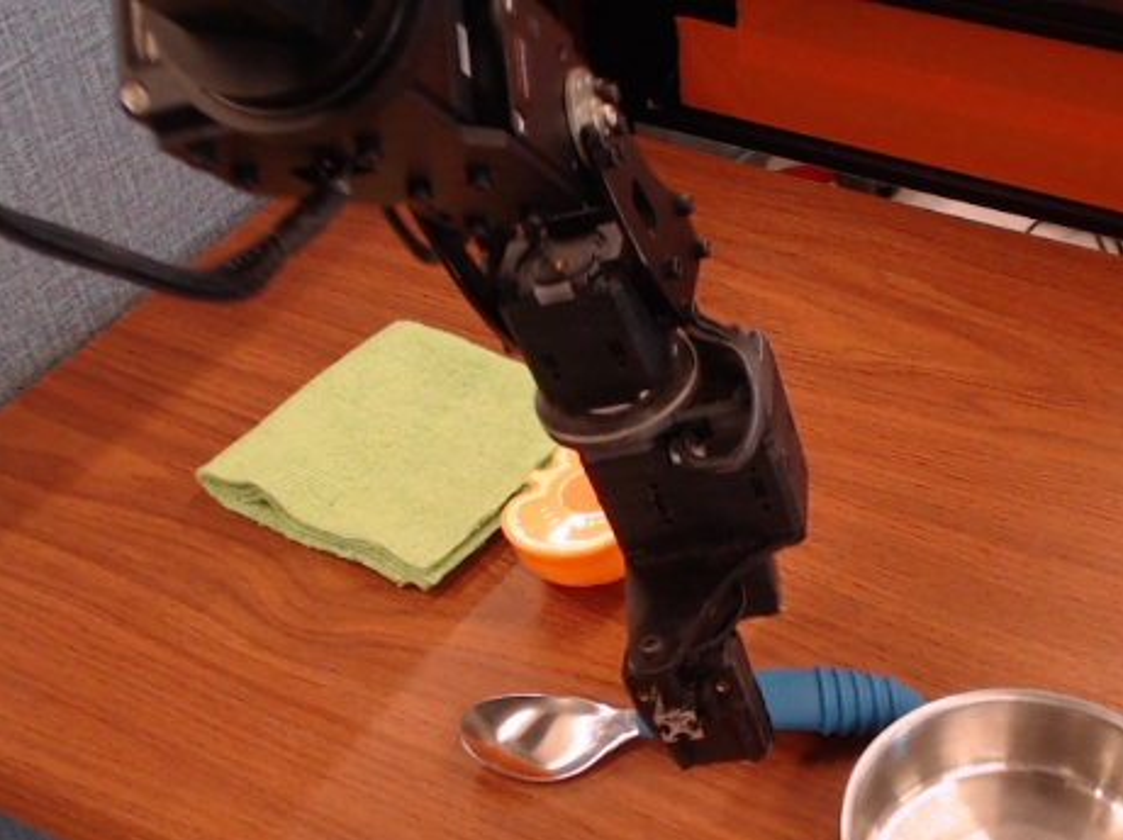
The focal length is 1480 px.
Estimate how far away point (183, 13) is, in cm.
20.2
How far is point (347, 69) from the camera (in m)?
0.212
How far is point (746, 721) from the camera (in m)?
0.370
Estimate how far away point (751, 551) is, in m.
0.357
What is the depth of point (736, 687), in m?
0.360
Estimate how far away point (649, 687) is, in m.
0.361
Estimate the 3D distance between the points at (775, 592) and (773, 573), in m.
0.008
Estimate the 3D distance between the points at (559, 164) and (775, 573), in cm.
17.6
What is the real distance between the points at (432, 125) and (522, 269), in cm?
8.0
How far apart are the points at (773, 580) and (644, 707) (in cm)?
7.5
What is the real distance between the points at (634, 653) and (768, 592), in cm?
9.4
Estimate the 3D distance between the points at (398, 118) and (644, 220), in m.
0.079
